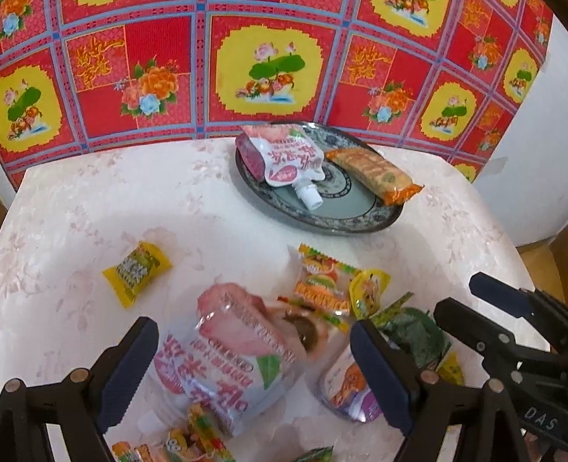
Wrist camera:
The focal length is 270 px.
Which is the more faraway one, the spot at pixel <145, 123> or the spot at pixel <194, 209>?
spot at pixel <145, 123>
What's the distance from my viewpoint to the spot at pixel <410, 399>? Report lengths in inches.
2.4
How far does the spot at pixel <141, 304> lie from the point of view of this shot? Report lengths in inches.
6.1
Can you tell how far the spot at pixel <223, 56> is from the camera? Report lengths in inches.
8.7
